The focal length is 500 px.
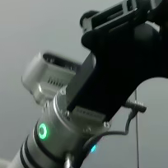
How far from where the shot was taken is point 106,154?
0.817 m

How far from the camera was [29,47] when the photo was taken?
80.0 cm

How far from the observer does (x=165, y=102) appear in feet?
2.693

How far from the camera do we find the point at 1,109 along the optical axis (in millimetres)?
801

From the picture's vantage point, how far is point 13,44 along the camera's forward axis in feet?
2.620

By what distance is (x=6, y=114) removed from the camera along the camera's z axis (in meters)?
0.802

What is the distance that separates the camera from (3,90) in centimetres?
80.0

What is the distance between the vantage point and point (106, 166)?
81.7 centimetres

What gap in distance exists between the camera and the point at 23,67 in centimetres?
80.1
